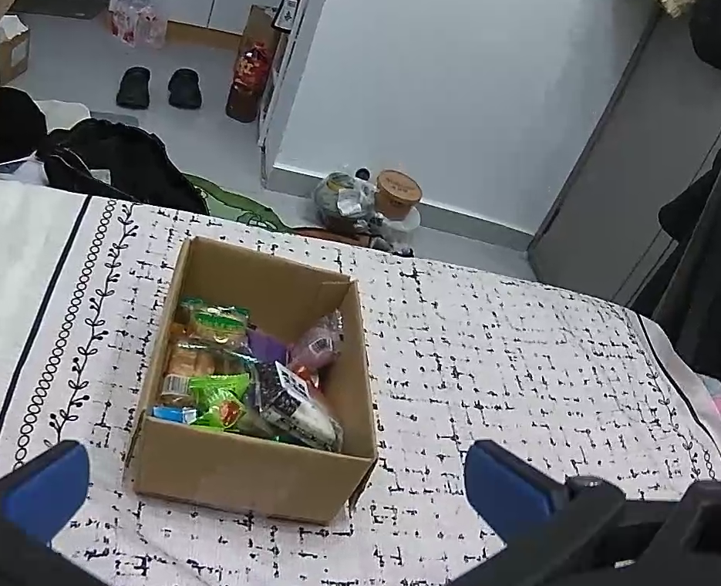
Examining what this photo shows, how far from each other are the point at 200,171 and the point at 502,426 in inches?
51.52

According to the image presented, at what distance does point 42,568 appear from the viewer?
0.197 feet

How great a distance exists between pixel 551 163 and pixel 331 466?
162.9 cm

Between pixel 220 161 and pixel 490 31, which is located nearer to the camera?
pixel 490 31

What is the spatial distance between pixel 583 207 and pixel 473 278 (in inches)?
45.00

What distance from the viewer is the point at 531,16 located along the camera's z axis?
1431mm

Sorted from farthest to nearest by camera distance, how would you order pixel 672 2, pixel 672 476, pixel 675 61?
1. pixel 675 61
2. pixel 672 2
3. pixel 672 476

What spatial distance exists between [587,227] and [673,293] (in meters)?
0.904

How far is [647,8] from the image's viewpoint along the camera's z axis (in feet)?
4.657

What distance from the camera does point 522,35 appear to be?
1.465 meters

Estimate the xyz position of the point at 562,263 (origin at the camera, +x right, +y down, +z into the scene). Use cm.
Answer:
(65.3, -9.7, 177.1)

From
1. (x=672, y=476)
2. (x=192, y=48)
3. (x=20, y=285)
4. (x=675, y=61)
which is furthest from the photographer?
(x=192, y=48)

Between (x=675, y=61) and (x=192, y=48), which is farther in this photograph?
(x=192, y=48)

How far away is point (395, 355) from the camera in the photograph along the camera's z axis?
606mm

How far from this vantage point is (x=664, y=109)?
4.607 ft

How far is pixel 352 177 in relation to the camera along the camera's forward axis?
159.1cm

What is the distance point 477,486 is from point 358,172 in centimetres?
160.2

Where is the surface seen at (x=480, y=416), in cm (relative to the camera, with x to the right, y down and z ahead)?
(12.5, 12.6, 57.7)

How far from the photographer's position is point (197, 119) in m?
1.843

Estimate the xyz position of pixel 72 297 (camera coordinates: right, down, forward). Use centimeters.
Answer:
(-27.6, 0.3, 50.3)

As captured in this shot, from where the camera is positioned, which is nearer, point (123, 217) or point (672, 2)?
point (123, 217)

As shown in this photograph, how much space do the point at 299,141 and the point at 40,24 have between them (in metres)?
1.606

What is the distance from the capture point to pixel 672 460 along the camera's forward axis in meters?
0.614
